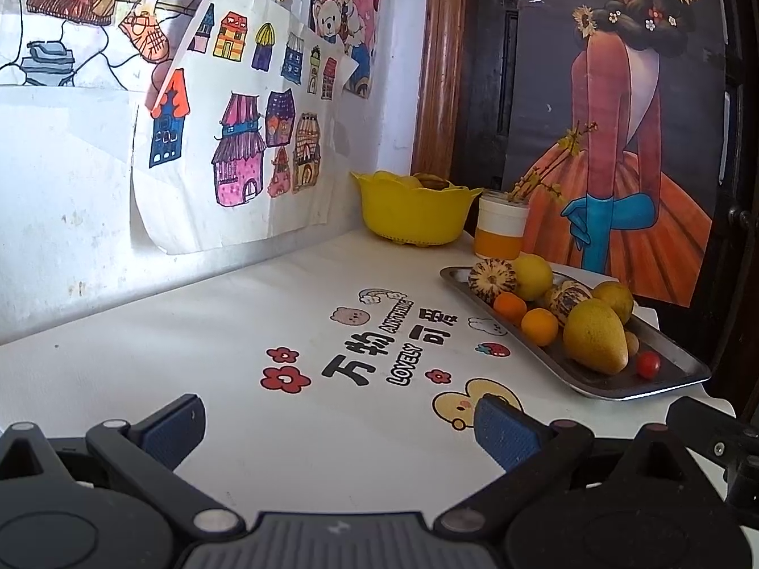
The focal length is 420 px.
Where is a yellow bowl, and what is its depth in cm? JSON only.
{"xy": [403, 214], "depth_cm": 59.5}
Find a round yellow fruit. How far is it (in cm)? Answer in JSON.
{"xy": [533, 273], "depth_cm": 42.8}
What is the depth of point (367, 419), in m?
0.224
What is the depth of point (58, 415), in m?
0.158
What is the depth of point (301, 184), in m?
0.498
